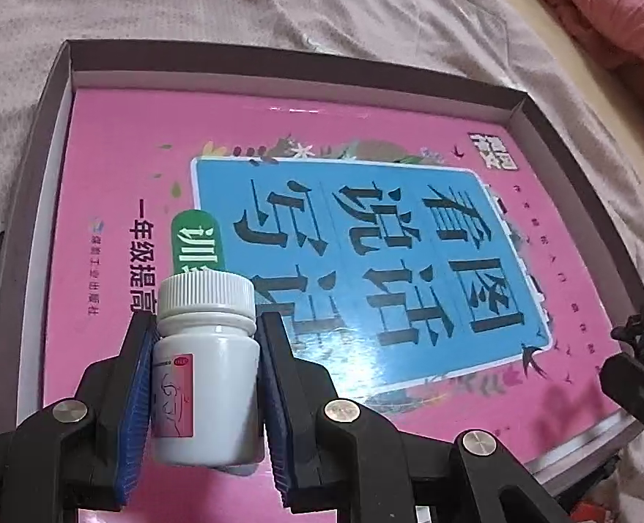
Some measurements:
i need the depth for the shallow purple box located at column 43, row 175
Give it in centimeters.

About 14.5 cm.

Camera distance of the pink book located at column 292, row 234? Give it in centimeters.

About 19.1 cm.

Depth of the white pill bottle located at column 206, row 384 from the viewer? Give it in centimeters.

About 9.6 cm.

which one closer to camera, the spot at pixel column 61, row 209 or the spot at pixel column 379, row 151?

The spot at pixel column 61, row 209.

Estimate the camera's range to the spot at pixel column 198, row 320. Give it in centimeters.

About 10.1 cm.

